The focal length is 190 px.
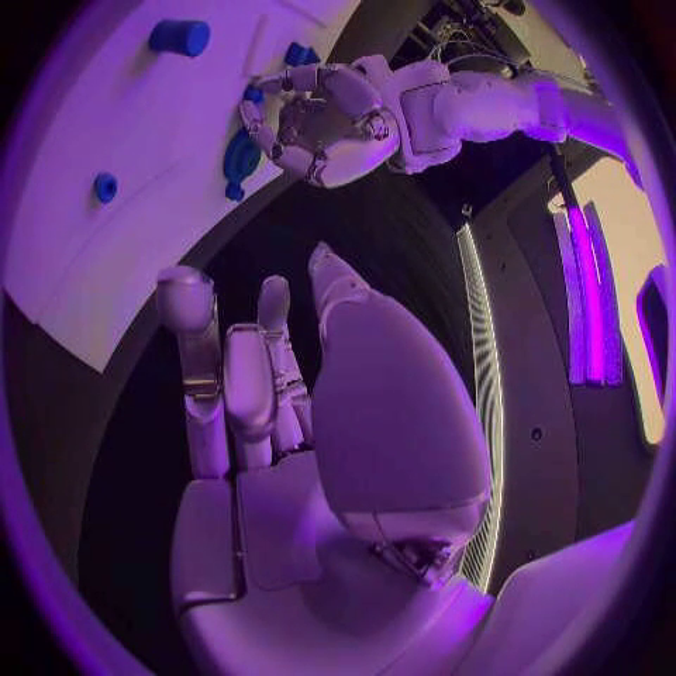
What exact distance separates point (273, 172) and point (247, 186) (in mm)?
79

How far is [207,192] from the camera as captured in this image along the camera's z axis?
0.549 ft

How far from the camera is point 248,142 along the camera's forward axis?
0.16 meters

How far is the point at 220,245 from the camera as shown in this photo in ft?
0.93

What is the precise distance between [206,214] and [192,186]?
0.174 feet

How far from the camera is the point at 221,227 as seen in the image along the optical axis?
0.26 m

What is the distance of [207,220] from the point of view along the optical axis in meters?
0.20

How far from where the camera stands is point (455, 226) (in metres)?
2.39

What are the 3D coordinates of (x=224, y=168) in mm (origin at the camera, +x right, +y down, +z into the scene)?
(-129, -158, 167)

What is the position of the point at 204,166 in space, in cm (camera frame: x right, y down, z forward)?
(-13.5, -14.1, 13.9)

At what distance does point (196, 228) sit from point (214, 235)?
0.07 metres

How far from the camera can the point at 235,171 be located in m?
0.18

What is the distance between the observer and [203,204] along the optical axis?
173 mm

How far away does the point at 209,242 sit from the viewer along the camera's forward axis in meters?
0.25

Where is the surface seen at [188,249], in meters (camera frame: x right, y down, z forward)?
(-0.186, -0.088, 0.189)

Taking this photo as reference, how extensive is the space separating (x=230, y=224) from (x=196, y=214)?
118mm
